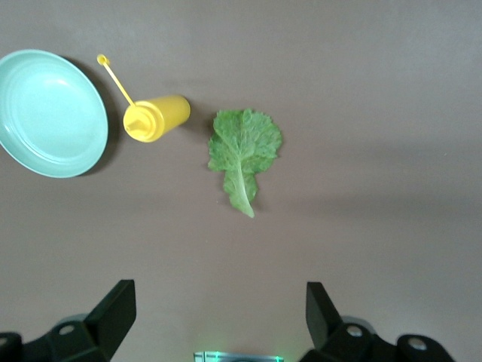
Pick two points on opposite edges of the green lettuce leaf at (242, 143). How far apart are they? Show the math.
True span ~ 13.6 cm
Opposite edges: (225, 190), (255, 112)
Span in the image = sqrt((255 - 225)**2 + (190 - 112)**2) = 84 px
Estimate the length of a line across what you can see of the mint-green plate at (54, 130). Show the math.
True span ~ 19.6 cm
Opposite edges: (53, 54), (53, 176)
Span in the image = 176 - 54 = 122 px
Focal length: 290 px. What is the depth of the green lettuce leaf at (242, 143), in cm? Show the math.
Depth = focal length * true span / span in the image = 290 * 13.6 / 84 = 47.0 cm
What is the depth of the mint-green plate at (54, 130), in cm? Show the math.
Depth = focal length * true span / span in the image = 290 * 19.6 / 122 = 46.6 cm
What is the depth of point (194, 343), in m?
0.630
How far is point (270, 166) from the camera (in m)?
0.486
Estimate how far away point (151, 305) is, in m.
0.603
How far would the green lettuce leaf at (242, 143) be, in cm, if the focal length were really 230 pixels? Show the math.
Depth = focal length * true span / span in the image = 230 * 13.6 / 84 = 37.2 cm
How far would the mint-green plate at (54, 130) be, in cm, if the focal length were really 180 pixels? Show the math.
Depth = focal length * true span / span in the image = 180 * 19.6 / 122 = 28.9 cm
